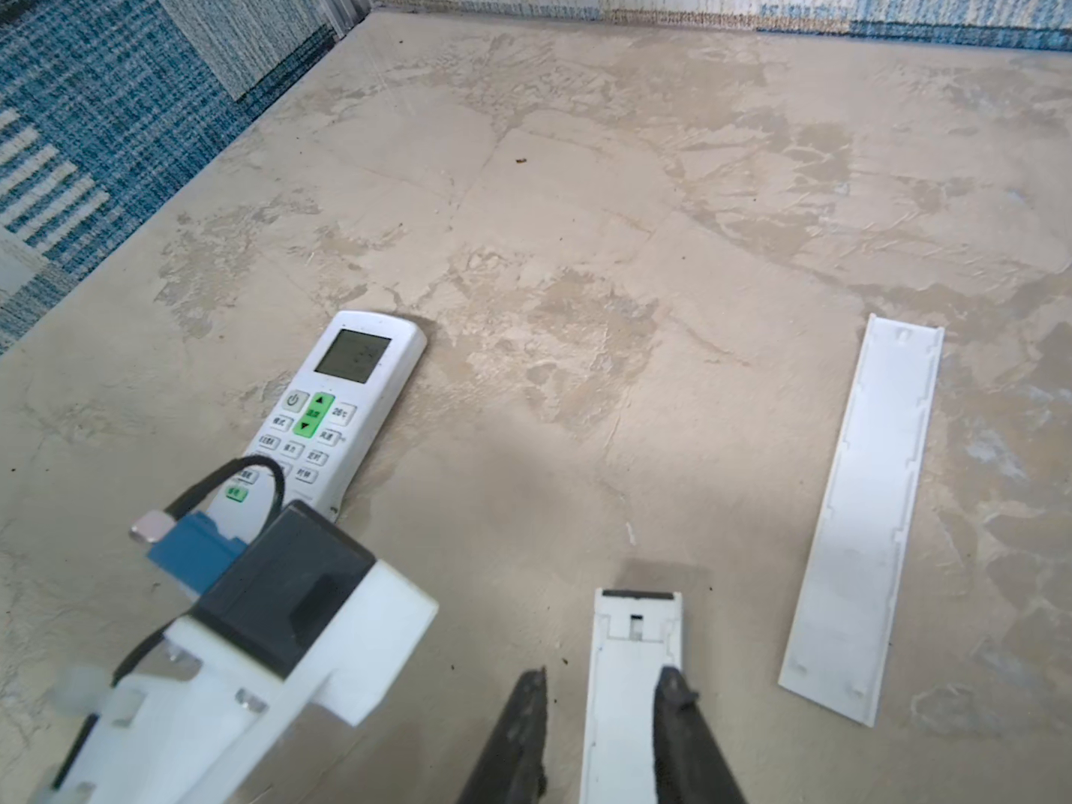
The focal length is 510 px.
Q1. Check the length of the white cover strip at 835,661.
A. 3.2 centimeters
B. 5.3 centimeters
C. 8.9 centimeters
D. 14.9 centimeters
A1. D

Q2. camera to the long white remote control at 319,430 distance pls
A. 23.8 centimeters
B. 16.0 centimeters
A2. A

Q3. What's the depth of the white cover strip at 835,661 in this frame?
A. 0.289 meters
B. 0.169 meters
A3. B

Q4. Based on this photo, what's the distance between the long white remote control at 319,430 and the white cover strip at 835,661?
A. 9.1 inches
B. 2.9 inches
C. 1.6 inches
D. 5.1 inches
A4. A

